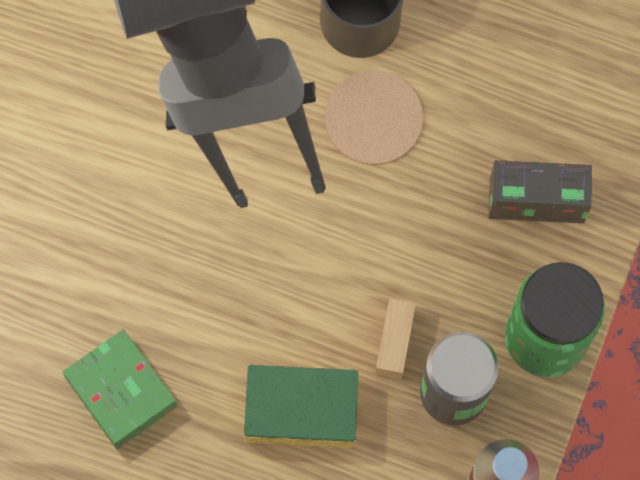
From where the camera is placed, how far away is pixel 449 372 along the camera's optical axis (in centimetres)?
210.8

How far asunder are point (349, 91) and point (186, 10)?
2.154 ft

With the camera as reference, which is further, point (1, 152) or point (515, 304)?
point (1, 152)

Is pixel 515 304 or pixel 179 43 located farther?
pixel 515 304

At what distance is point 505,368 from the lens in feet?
7.330

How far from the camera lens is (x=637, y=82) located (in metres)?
2.315

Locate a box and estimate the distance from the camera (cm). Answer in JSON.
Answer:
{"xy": [540, 191], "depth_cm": 222.1}

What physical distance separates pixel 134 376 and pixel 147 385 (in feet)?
0.050

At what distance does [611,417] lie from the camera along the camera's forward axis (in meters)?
2.934

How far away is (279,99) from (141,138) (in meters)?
0.550

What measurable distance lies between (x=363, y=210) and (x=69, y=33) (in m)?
0.349

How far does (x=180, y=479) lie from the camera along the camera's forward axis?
220.1 centimetres

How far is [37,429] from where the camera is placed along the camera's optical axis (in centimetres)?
221.3

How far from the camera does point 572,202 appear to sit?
7.277 ft

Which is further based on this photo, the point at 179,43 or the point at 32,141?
the point at 32,141

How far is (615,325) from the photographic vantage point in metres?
2.966

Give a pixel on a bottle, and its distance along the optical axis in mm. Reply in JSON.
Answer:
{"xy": [505, 462], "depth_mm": 2080}

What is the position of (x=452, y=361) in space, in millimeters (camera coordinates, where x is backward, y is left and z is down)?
(-2111, -122, 111)

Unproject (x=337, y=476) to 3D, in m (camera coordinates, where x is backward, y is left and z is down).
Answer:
(-2.204, -0.017, 0.227)
